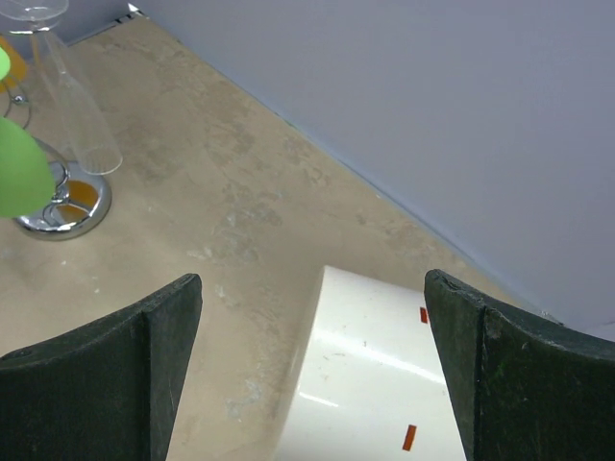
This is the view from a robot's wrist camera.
How far forward along the approach axis does the white cylinder sit relative to the gripper's fingertips in cm?
1.5

If you want to line up with the white cylinder, is it a left or a right move?
right

